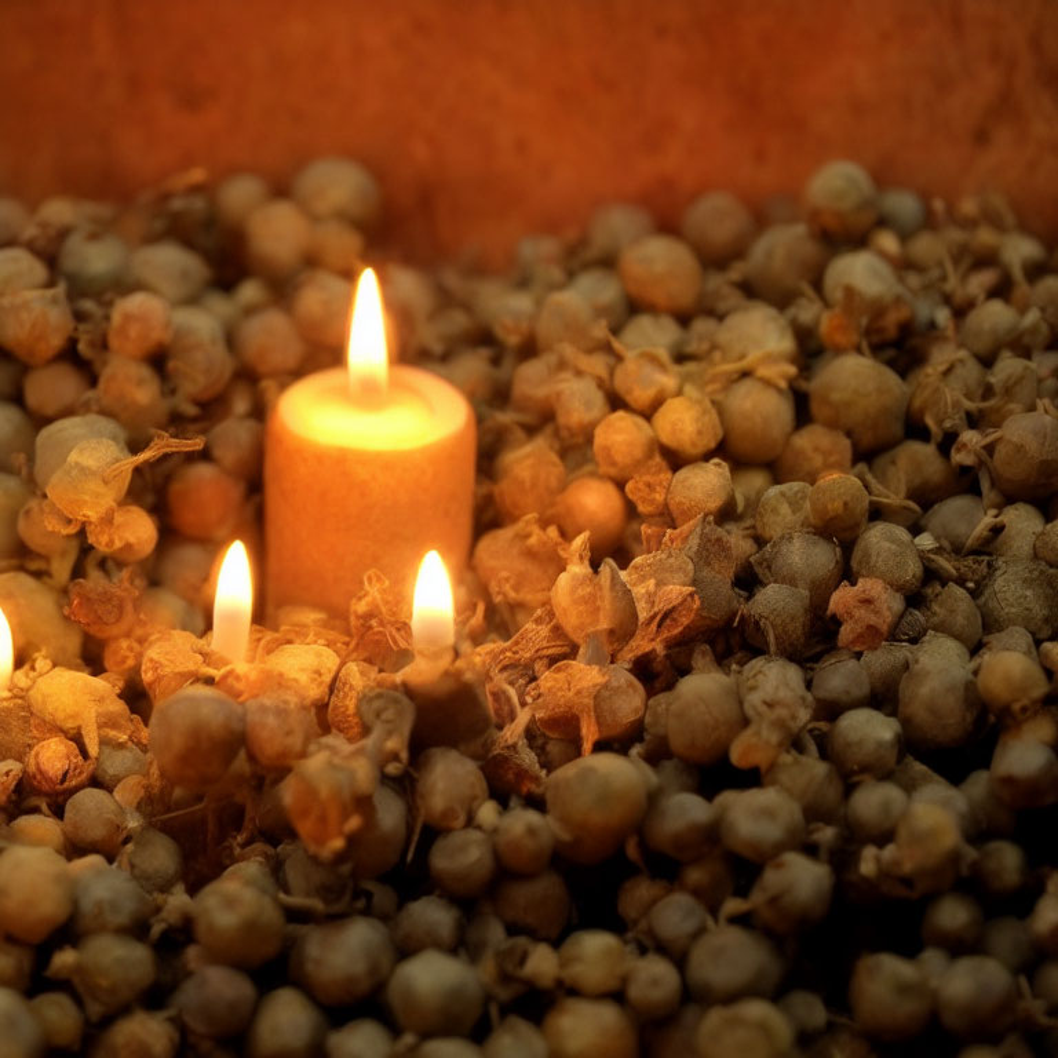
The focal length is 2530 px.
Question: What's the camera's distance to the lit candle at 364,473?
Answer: 49.6 centimeters

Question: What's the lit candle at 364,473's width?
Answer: 4.2 centimeters

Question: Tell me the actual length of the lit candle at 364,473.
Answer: 6.8 centimeters

